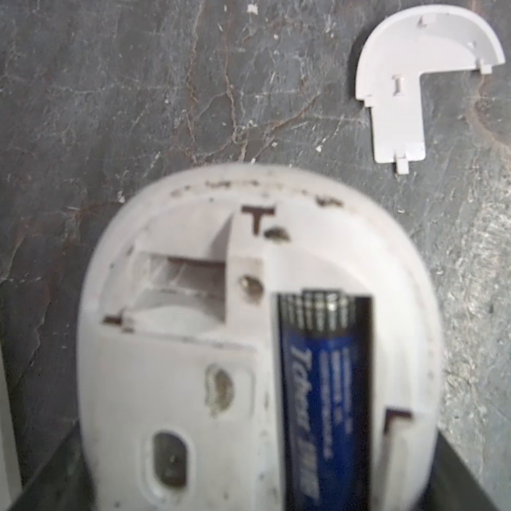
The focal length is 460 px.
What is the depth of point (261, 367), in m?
0.070
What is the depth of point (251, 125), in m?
0.178
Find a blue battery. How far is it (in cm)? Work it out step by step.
Location: (323, 316)
Endpoints: (285, 416), (369, 416)
Apparent size = 369 - 285 = 84 px
Physical size ≈ 1.3 cm
Distance = focal length * physical size / apparent size = 460 * 1.3 / 84 = 7.1 cm
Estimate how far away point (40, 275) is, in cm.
17.6
